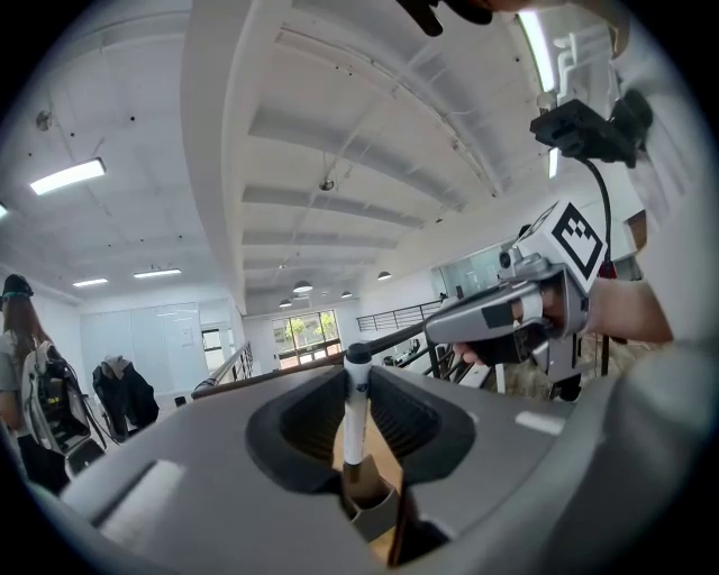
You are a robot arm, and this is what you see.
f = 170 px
pixel [353, 190] camera range:
325 centimeters
depth order pixel [475, 280] vs pixel [267, 198] - farther:
pixel [475, 280]
pixel [412, 206] camera depth:
428 centimeters
closer one (pixel [489, 331], pixel [247, 215]):
pixel [489, 331]
sensor-to-pixel [489, 171] distance:
264 centimeters
